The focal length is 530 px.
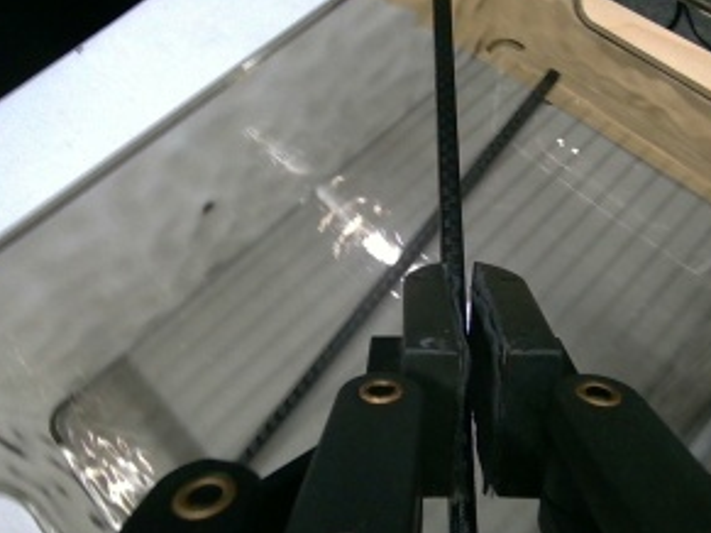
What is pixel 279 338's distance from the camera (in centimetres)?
20.3

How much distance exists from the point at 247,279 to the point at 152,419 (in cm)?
6.1

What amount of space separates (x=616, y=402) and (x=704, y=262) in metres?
0.161

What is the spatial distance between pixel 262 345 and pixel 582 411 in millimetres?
153

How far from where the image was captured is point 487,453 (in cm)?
7.7

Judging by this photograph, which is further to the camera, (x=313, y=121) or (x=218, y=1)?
(x=218, y=1)

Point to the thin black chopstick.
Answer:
(445, 130)

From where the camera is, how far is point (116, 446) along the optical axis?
0.645 ft

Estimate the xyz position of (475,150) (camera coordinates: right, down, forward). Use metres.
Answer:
(0.052, -0.050, 0.224)

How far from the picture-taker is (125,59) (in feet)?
0.910

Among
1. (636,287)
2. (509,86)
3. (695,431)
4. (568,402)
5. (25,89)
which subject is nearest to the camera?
(568,402)

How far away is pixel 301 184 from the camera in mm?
219

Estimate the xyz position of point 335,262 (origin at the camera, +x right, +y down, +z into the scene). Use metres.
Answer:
(-0.007, -0.001, 0.212)

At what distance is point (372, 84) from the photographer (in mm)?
210

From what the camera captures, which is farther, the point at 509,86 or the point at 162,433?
the point at 509,86

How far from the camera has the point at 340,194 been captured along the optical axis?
0.736 feet

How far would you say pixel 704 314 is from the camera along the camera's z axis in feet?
0.598

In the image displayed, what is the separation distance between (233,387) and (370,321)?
55mm
